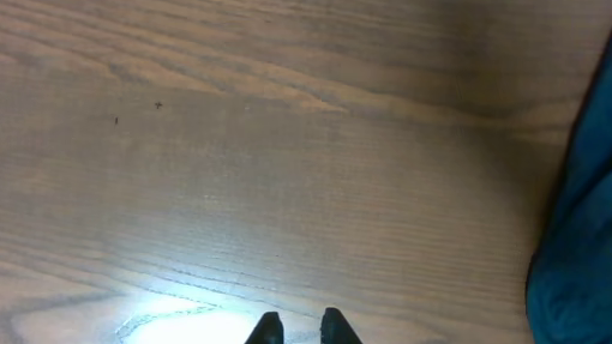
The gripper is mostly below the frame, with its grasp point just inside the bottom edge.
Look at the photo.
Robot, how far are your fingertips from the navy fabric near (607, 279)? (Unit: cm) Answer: 33.6
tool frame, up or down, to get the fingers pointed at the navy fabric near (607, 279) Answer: down
